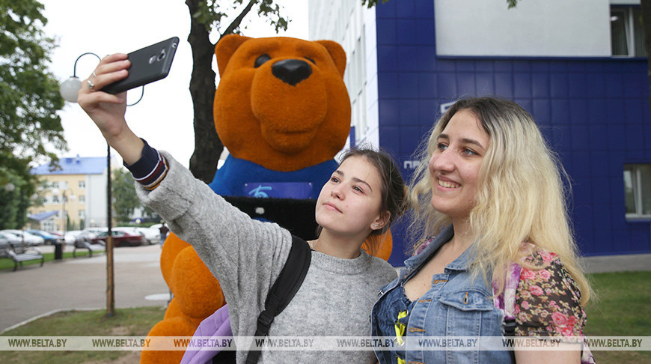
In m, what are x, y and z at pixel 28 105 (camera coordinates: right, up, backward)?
(-9.19, 2.37, -13.38)

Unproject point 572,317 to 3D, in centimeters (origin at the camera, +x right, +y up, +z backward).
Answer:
(69, -37, -120)

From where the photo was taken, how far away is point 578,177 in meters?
10.8

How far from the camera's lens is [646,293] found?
7570 mm

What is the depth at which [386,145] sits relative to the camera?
1030 centimetres

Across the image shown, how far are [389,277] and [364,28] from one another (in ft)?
38.3

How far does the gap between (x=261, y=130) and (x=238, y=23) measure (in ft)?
7.75

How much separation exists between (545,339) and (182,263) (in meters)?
2.25

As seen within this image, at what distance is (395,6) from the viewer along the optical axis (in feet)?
33.5

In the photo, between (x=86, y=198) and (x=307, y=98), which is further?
(x=86, y=198)

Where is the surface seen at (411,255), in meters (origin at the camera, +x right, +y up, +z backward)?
(0.46, -0.39, -2.34)

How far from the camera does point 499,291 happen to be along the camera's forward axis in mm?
1308

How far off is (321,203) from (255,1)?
3663 millimetres

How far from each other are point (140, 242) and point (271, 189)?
1161 inches

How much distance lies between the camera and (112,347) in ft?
18.5

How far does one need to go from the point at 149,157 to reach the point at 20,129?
15268mm

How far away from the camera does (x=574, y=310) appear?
1.22 metres

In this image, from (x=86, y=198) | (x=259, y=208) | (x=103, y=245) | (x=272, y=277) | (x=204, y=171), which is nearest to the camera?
(x=272, y=277)

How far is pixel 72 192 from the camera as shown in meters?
72.1

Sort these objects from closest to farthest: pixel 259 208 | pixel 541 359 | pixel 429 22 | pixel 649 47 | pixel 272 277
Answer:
pixel 541 359
pixel 272 277
pixel 259 208
pixel 649 47
pixel 429 22

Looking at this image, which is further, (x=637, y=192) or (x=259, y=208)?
(x=637, y=192)

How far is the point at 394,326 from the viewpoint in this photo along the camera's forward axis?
5.18 feet

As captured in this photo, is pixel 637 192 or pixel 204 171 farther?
pixel 637 192
